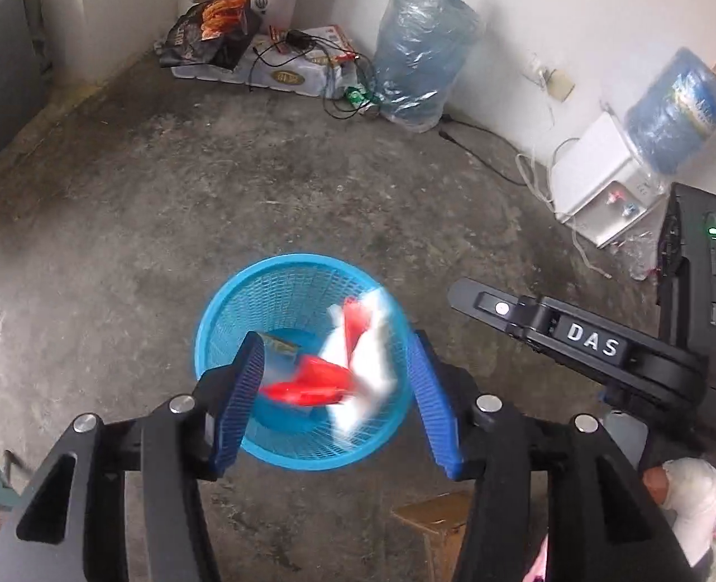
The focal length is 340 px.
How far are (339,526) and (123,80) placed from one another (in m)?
1.220

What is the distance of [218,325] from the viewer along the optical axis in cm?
36.8

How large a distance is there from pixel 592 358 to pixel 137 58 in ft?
4.056

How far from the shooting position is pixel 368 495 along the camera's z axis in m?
0.526

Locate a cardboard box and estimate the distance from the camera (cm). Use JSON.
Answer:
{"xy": [442, 520], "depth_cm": 41.1}

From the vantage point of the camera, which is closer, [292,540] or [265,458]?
[265,458]

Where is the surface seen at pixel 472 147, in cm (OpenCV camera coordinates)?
(37.3, -44.8, 98.8)

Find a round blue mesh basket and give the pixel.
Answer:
(224, 302)

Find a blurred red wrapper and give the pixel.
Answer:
(313, 383)

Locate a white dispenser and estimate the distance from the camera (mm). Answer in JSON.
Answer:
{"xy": [598, 179], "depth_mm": 825}

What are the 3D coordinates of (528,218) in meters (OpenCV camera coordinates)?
(0.524, -0.209, 0.940)

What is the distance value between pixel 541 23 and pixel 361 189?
783 millimetres

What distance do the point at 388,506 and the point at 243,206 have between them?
648 mm

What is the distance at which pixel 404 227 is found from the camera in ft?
2.519

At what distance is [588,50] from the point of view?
26.73 inches

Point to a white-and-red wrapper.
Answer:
(369,347)

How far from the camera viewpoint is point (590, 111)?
0.853 metres

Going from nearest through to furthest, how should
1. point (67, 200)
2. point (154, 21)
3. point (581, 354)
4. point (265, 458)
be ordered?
point (581, 354) < point (265, 458) < point (67, 200) < point (154, 21)

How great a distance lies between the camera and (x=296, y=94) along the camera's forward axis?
2.757 ft

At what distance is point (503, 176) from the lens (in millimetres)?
981

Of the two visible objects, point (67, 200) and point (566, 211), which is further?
point (566, 211)

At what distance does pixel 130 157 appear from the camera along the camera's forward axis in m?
0.616
